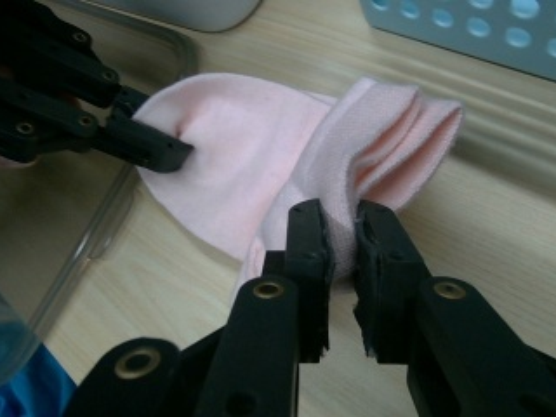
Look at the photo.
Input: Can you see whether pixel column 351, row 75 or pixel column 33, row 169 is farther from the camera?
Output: The more distant is pixel column 33, row 169.
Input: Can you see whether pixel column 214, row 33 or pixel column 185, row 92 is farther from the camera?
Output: The more distant is pixel column 214, row 33.
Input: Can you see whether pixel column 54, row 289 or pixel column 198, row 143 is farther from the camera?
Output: The more distant is pixel column 54, row 289.
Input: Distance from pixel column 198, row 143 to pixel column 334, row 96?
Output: Roughly 0.070 m.
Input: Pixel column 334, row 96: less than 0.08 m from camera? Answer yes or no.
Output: no
